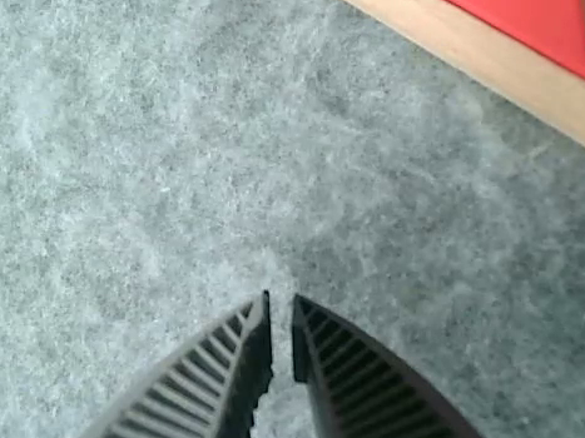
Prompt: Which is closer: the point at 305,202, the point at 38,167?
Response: point at 305,202

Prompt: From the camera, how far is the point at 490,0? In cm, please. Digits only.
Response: 11.3

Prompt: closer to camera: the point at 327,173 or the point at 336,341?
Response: point at 336,341

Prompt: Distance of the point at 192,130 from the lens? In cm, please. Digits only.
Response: 14.1

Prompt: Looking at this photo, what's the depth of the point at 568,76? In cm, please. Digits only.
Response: 10.8

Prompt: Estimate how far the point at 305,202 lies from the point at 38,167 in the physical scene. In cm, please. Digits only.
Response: 7.7

